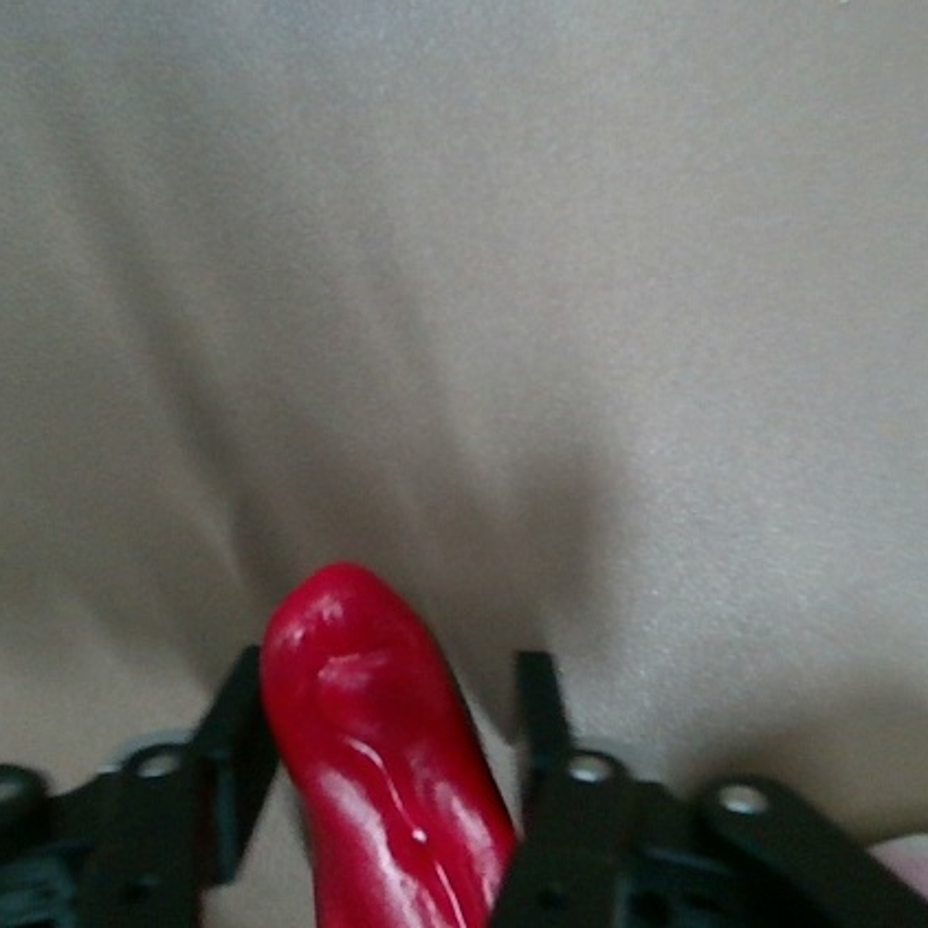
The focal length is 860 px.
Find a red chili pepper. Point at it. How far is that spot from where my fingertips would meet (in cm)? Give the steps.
Where the fingertips would meet: pixel (399, 731), depth: about 16.4 cm
Red chili pepper: pixel (370, 720), depth: about 13.0 cm
Ahead = object depth - fingertip depth = 13.0 - 16.4 = -3.4 cm
Right of the fingertips: about -0.2 cm
Down from the fingertips: about -1.5 cm
Distance = sqrt(ahead^2 + right^2 + down^2) = sqrt((-3.4)^2 + (-0.2)^2 + (-1.5)^2) = 3.7 cm
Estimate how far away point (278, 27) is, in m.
0.13
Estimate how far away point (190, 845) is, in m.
0.09
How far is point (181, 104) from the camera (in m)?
0.14
